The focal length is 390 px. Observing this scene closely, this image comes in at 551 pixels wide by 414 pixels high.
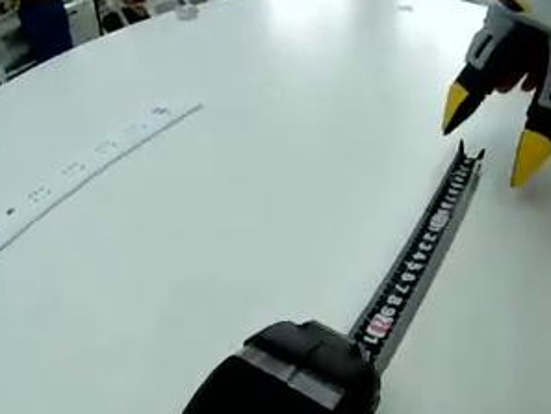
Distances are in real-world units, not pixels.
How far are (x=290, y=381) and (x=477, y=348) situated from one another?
14.5 cm

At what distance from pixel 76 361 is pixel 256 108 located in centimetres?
31.7

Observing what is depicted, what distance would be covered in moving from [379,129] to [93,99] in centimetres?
38.6

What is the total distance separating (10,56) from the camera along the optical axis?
2.424 m

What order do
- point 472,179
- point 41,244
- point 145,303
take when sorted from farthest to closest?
1. point 472,179
2. point 41,244
3. point 145,303

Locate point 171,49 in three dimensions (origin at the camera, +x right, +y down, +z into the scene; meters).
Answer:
(-0.189, -0.298, 0.678)

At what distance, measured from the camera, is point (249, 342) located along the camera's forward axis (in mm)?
110

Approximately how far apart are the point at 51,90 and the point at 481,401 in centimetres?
71.9

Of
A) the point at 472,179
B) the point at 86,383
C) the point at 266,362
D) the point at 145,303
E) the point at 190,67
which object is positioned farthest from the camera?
the point at 190,67

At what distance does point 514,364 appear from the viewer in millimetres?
177

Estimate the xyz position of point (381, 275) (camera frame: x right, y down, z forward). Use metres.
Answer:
(0.065, 0.041, 0.233)

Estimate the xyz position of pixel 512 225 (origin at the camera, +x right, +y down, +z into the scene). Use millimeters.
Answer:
(184, 8, 268)

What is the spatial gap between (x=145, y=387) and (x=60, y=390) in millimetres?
52

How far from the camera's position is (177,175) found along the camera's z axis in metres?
0.330

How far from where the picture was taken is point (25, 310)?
0.725 feet

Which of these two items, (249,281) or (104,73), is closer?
(249,281)

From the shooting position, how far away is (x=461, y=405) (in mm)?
163

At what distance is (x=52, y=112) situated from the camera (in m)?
0.494

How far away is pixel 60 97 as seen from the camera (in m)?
0.545

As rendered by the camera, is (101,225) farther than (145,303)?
Yes

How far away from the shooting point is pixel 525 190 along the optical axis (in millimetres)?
305

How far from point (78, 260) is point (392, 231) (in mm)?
221

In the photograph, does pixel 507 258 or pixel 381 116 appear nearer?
pixel 507 258
